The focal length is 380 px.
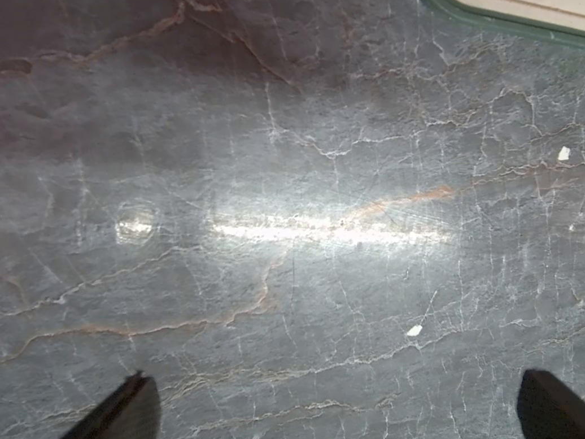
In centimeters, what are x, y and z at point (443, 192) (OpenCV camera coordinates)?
(7.3, -1.2, 17.5)

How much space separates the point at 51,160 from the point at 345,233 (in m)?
0.119

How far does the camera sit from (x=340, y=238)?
17.9 centimetres

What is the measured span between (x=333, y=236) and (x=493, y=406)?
6.56 inches

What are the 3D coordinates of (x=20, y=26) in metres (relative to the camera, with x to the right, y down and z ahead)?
(-0.088, -0.060, 0.131)

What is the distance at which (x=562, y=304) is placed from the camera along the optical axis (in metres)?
0.216

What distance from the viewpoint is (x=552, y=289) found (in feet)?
0.689

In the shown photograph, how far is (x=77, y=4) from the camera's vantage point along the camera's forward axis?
12.9 centimetres

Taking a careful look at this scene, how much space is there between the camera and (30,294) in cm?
17.2

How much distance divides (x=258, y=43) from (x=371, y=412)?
19.8 cm

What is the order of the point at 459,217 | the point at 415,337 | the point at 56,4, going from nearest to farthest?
the point at 56,4 → the point at 459,217 → the point at 415,337

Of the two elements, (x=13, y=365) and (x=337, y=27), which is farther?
(x=13, y=365)

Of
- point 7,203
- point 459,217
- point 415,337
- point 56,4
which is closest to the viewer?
point 56,4

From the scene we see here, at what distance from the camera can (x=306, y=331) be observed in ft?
0.652

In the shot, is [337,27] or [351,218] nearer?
[337,27]

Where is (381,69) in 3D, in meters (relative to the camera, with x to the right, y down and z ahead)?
(0.037, -0.058, 0.148)

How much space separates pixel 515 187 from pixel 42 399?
240 mm

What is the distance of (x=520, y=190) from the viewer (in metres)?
0.180

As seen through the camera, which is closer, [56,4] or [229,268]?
[56,4]

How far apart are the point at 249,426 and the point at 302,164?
5.51 inches

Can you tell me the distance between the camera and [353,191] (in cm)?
16.9

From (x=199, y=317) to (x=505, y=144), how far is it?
0.163 metres

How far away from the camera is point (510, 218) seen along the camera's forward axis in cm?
18.6
